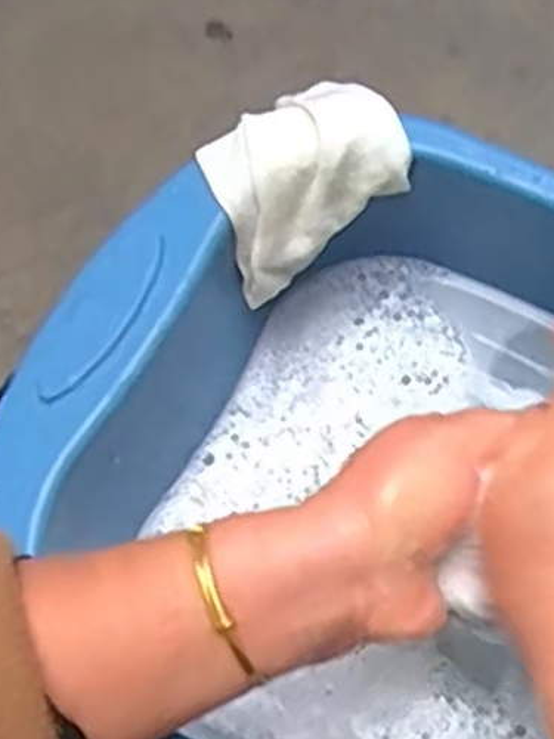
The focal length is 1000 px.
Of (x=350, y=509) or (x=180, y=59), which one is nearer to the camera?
(x=350, y=509)

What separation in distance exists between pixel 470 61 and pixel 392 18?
0.106 metres

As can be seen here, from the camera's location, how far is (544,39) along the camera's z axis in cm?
108.5

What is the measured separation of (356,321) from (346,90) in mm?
124

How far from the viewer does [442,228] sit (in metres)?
0.543

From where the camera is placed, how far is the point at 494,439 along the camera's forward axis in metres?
0.369

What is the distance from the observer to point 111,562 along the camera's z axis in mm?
359

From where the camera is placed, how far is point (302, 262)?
0.506m

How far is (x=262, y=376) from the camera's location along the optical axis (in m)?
0.550

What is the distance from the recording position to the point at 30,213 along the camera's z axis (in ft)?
3.550

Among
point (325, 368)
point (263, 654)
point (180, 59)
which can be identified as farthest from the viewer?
point (180, 59)

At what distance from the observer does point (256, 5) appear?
1.163 m

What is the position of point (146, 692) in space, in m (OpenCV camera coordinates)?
(-0.044, 0.110, 0.342)

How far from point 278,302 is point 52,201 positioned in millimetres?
586

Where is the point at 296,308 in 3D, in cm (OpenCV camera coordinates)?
(1.2, -3.4, 56.3)

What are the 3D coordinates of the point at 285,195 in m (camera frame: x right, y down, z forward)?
(0.005, -0.084, 0.488)

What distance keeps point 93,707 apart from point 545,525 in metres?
0.164

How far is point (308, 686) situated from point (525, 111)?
77.4cm

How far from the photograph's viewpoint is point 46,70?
1164 millimetres

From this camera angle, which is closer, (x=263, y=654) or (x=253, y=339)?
(x=263, y=654)

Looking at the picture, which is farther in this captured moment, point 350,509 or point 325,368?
point 325,368

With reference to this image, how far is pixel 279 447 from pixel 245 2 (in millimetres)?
791

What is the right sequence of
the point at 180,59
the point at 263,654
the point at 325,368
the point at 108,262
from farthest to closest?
the point at 180,59 > the point at 325,368 > the point at 108,262 > the point at 263,654
